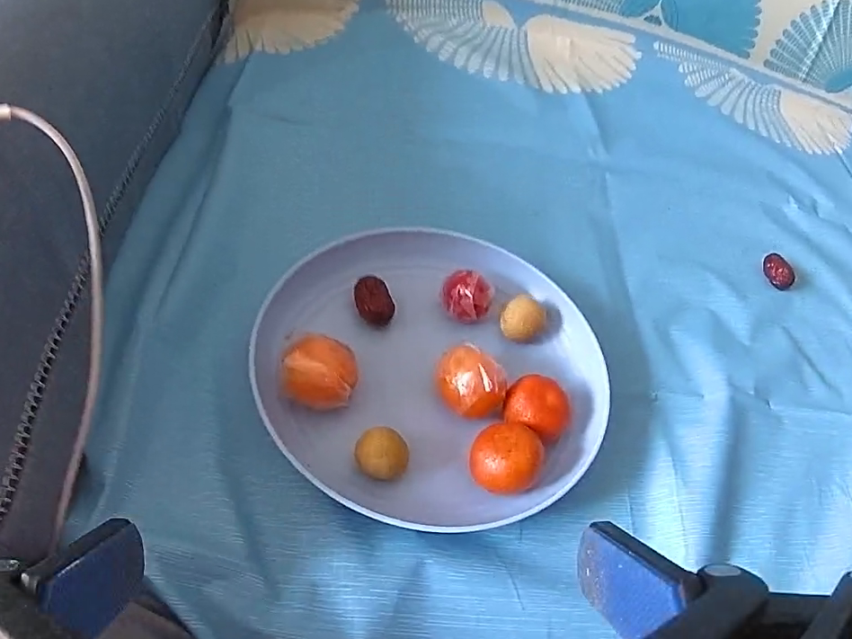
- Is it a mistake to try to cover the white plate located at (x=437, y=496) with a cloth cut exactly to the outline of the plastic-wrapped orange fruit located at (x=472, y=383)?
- Yes
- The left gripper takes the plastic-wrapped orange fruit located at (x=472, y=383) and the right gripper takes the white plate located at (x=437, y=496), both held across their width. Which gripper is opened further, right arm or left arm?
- Right arm
